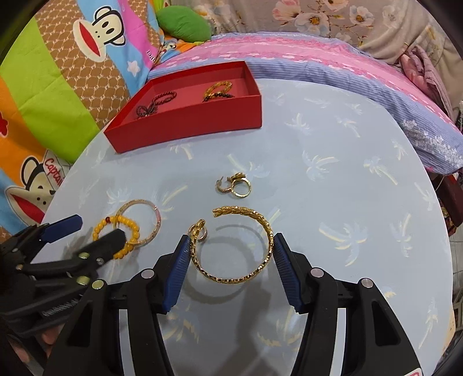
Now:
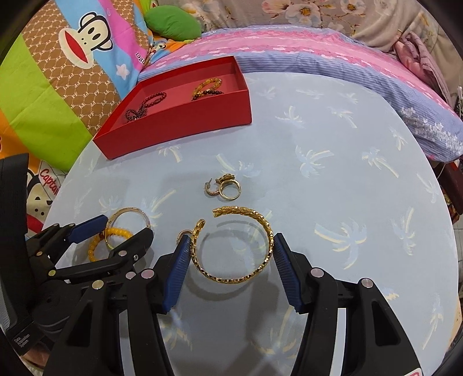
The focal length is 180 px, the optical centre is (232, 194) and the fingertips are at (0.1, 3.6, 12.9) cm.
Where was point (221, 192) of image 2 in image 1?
[232, 189]
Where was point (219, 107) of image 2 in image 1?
[230, 110]
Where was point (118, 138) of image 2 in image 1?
[128, 132]
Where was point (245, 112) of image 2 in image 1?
[255, 116]
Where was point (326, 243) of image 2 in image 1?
[329, 242]
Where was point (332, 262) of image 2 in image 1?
[335, 261]
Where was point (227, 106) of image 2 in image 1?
[238, 110]
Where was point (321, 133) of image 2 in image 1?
[327, 140]
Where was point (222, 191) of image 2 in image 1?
[233, 188]
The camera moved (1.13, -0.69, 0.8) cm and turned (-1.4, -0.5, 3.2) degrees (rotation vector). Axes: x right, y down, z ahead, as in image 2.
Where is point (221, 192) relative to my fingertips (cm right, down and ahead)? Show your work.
Same point in image 1: (232, 189)
Lens distortion: small
With the camera's turn undone = (232, 189) rotated by (1.4, 0.5, -3.2) degrees = (233, 185)
Shift in x = 233 − 221 = 12 px
Pixels from centre = 233 − 232 = 1 px
Depth = (focal length × move right − pixels from centre × move ahead) / shift = (180 × 1.13 − 1 × 0.8) / 12 = (203.4 − 0.8) / 12 = 202.6 / 12 = 16.9 cm
Right of the camera = (x − centre x) × depth / focal length = (221 − 232) × 16.9 / 180 = -1.0 cm
Down from the camera = (y − centre y) × depth / focal length = (192 − 194) × 16.9 / 180 = -0.2 cm
Offset = (right, down, depth) − fingertips = (-1.0, -0.2, 16.9) − (0.1, 3.6, 12.9) = (-1.1, -3.8, 4.0) cm
Is that point where the fingertips would close? no
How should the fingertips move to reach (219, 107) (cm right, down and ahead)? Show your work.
Same point in image 1: (230, 110)
Lens distortion: small
With the camera's turn undone = (230, 110) rotated by (1.4, 0.5, -3.2) degrees = (227, 105)
Shift in x = 227 − 219 = 8 px, too small to triangulate
Estimated depth ≈ 19.8 cm
Right of the camera ≈ -1.5 cm
Down from the camera ≈ -10.5 cm
Offset = (right, down, depth) − fingertips = (-1.5, -10.5, 19.8) − (0.1, 3.6, 12.9) = (-1.6, -14.1, 6.9) cm
Is that point where the fingertips would close? no
